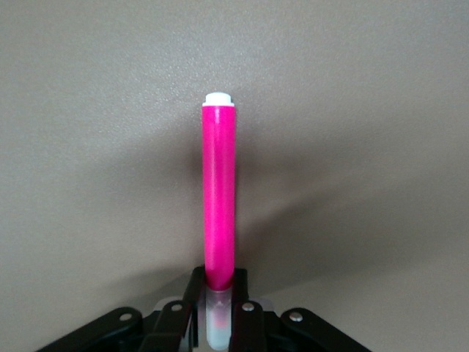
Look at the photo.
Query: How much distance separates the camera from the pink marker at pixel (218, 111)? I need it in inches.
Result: Looks like 4.8 in.
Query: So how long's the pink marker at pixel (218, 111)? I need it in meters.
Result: 0.096 m.
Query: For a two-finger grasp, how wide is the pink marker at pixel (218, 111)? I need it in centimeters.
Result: Something like 1.4 cm.
